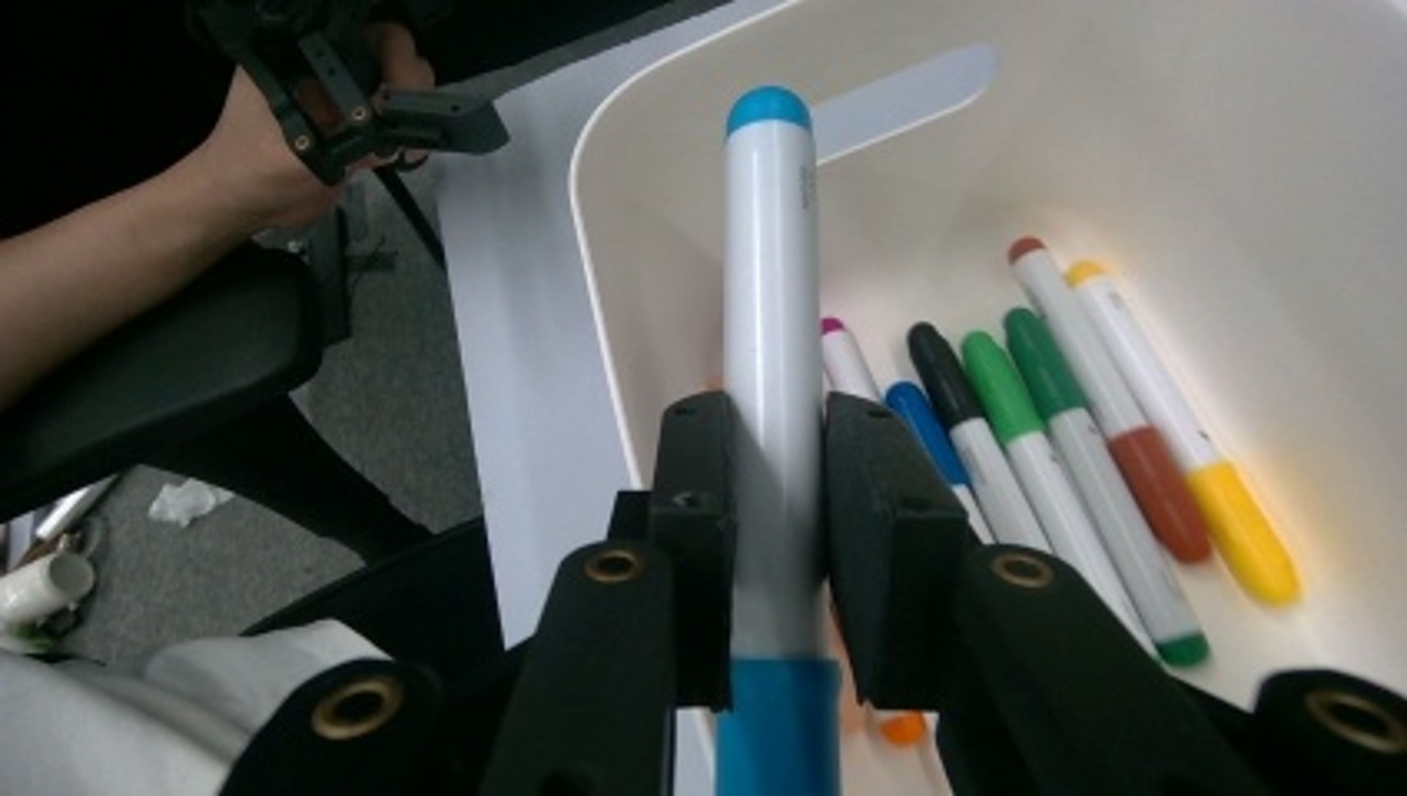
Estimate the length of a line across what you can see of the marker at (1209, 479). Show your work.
Actual size ≈ 13.1 cm
Endpoints: (1079, 263), (1283, 601)
Size in pixels = sqrt((1283 - 1079)^2 + (601 - 263)^2) = 395 px
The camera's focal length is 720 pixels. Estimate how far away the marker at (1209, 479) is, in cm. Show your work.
Distance = focal length * actual size / size in pixels = 720 * 13.1 / 395 = 23.9 cm
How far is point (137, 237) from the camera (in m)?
0.332
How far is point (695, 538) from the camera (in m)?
0.074
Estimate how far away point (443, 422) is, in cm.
118.0
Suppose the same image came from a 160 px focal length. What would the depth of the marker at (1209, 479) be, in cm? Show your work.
Distance = focal length * actual size / size in pixels = 160 * 13.1 / 395 = 5.3 cm
